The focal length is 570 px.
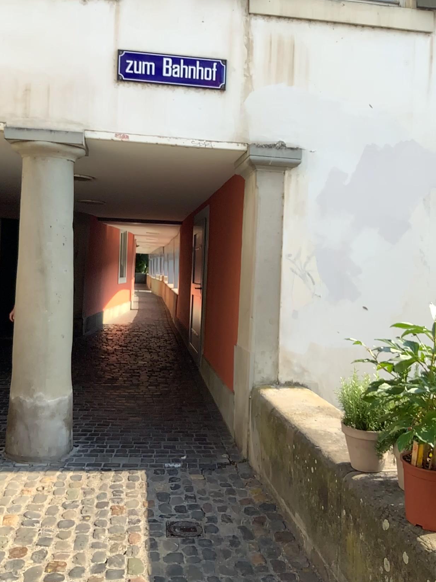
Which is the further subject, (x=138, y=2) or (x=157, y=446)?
(x=157, y=446)

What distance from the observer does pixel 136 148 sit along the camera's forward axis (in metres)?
4.14

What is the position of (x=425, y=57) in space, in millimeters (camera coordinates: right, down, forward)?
(1563, -1751, 4220)

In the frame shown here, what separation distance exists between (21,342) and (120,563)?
177cm

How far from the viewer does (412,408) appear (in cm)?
194

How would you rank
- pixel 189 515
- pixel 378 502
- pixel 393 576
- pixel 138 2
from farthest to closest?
pixel 138 2 > pixel 189 515 > pixel 378 502 > pixel 393 576

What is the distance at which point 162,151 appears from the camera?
4183 mm

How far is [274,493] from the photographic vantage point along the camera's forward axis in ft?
11.3

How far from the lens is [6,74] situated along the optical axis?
3.79 metres

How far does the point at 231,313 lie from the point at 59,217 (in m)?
1.66

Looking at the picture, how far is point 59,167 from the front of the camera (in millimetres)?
3889

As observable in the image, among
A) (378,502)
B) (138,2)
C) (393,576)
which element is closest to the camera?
(393,576)

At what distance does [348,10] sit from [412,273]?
6.52ft

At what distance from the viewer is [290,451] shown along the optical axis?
3147 millimetres

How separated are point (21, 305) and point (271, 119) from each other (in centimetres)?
218

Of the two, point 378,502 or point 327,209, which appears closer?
point 378,502

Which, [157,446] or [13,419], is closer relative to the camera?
[13,419]

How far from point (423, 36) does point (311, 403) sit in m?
2.85

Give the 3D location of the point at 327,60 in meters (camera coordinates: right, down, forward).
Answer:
(0.80, -1.68, 4.10)

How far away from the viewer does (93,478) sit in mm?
3658

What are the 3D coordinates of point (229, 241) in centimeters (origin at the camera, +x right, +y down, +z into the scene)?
(10, -43, 498)

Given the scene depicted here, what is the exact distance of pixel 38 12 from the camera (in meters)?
3.80

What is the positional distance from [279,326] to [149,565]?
75.8 inches
